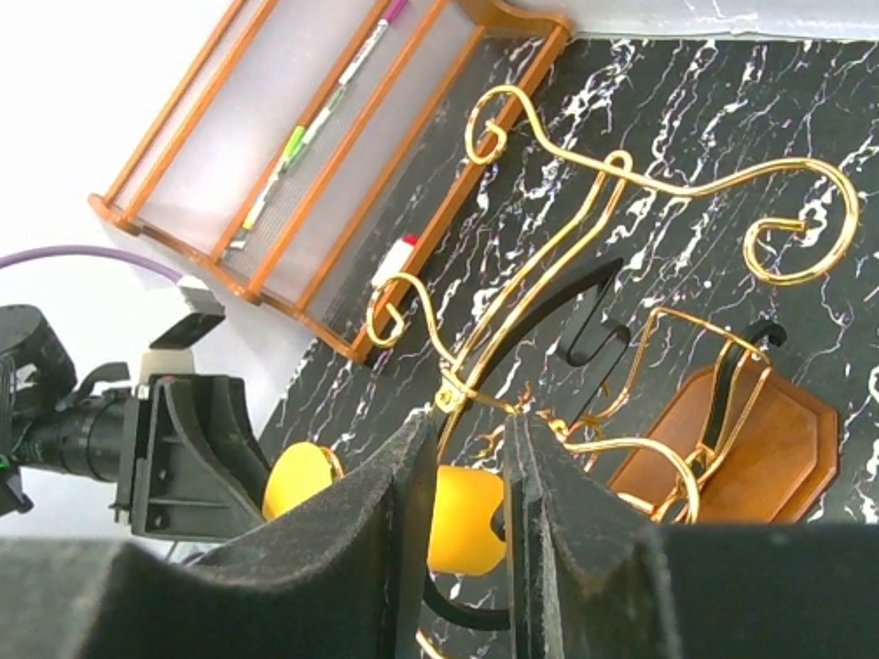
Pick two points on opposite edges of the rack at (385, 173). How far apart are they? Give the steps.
Real span: about 33.2 cm
Opposite edges: (217, 28), (471, 189)
Apparent span = sqrt((471 - 217)^2 + (189 - 28)^2) = 301 px
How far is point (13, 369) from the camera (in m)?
0.418
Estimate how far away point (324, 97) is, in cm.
83.8
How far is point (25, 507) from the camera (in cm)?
45.5
